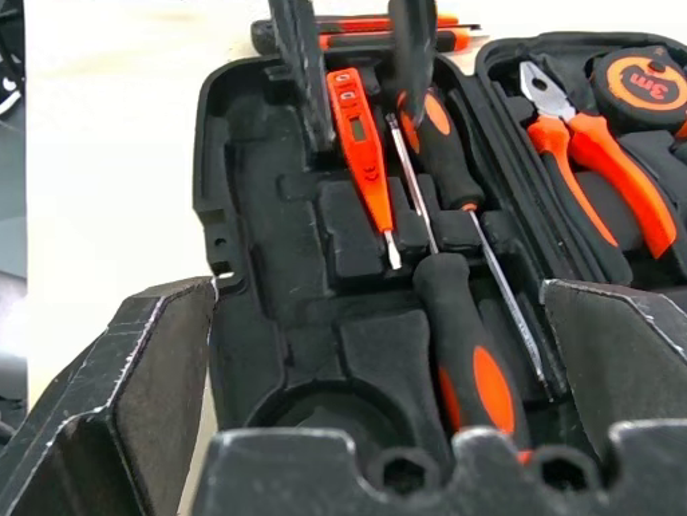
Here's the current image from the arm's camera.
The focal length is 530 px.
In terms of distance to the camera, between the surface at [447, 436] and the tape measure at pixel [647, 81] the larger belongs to the tape measure at pixel [647, 81].
